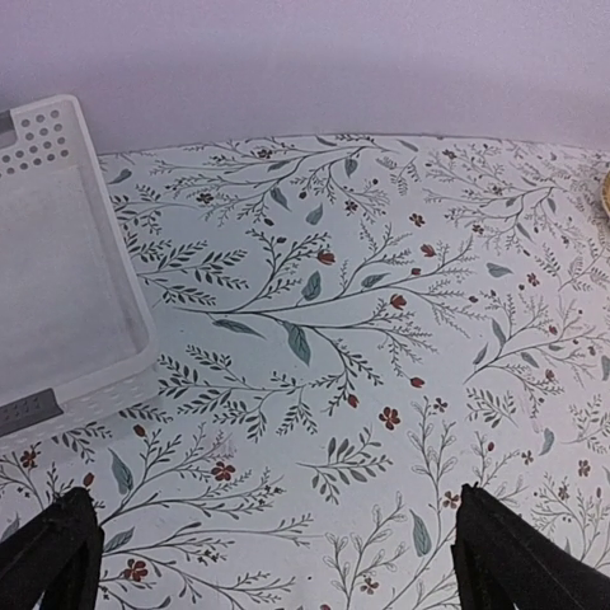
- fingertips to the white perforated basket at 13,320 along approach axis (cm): 20.5
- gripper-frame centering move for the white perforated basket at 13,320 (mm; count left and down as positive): (+212, +60)
